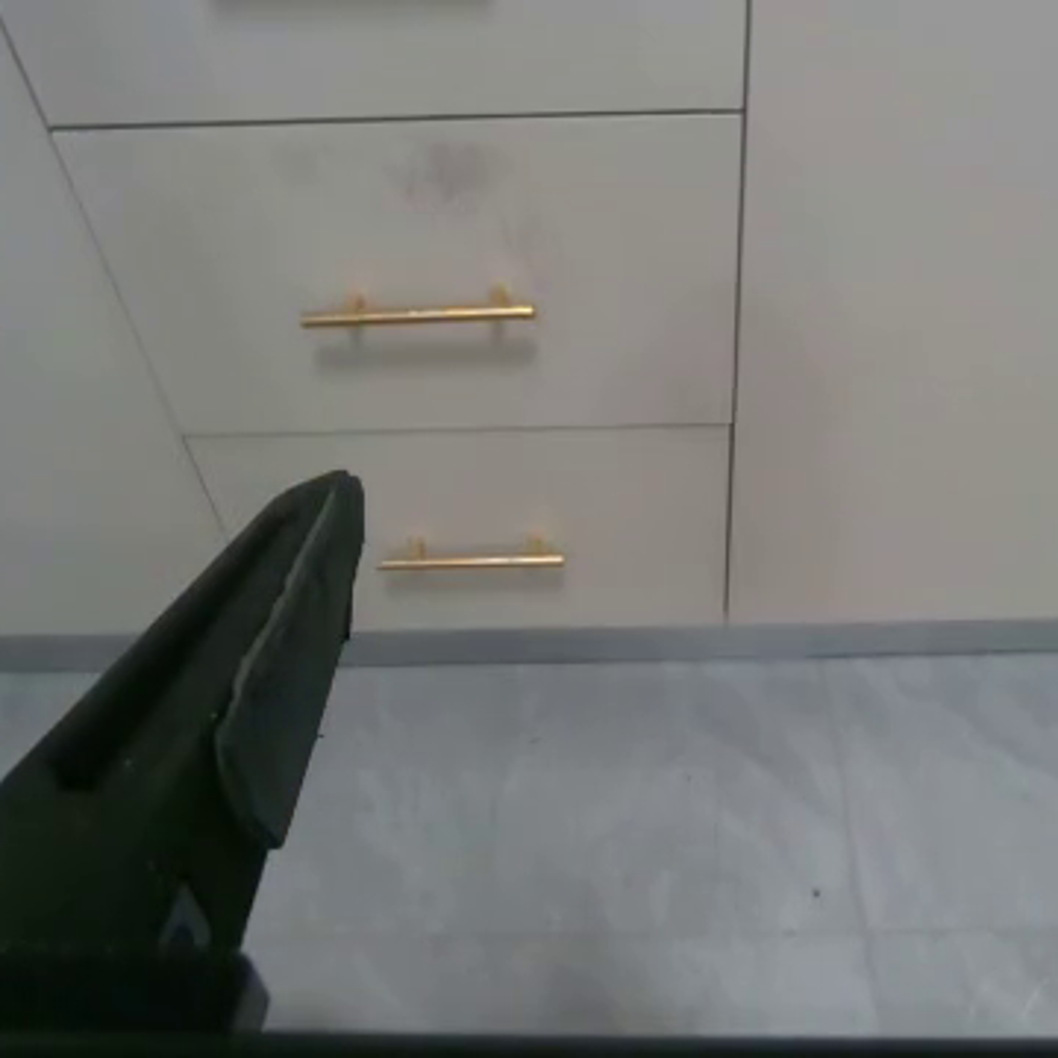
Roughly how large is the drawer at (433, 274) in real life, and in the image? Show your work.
Physical span: about 42.0 cm
Edge pixels: (116, 282), (733, 268)
Span in pixels = sqrt((733 - 116)^2 + (282 - 268)^2) = 617 px
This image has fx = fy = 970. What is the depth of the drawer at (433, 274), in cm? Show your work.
Depth = focal length * physical span / span in pixels = 970 * 42.0 / 617 = 66.0 cm
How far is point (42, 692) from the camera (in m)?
0.973
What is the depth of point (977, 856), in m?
0.832
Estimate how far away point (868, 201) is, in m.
0.628
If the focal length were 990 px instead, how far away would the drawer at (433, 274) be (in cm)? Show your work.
Depth = focal length * physical span / span in pixels = 990 * 42.0 / 617 = 67.4 cm
